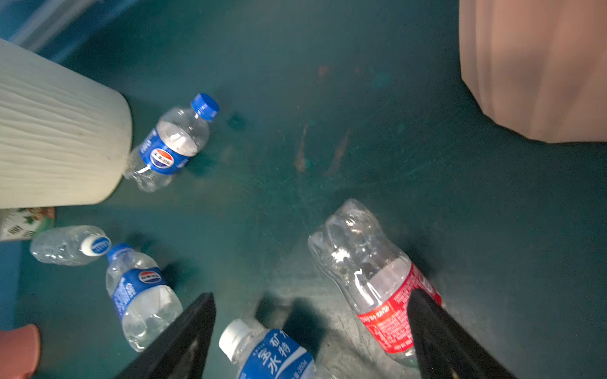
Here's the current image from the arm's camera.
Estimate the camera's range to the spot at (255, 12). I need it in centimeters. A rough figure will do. Depth: 32 centimeters.
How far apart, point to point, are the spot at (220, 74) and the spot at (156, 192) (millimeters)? Just about 213 millimeters.
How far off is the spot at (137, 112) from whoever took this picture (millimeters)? That's 429 millimeters.
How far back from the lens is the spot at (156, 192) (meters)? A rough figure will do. Estimated at 0.38 meters.
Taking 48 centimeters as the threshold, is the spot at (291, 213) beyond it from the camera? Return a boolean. false
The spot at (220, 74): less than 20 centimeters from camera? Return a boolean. false
